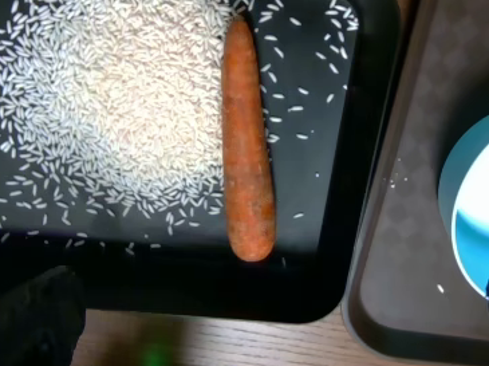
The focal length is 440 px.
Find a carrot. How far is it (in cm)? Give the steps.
Location: (248, 189)
Edges: (238, 17), (253, 260)
Size in the image = sqrt((253 - 238)**2 + (260 - 17)**2) = 243 px
True size ~ 13.0 cm
Distance from the camera = focal length * true size / size in the image = 440 * 13.0 / 243 = 23.5 cm
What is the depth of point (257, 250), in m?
0.240
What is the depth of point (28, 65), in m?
0.227
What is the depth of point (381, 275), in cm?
27.9
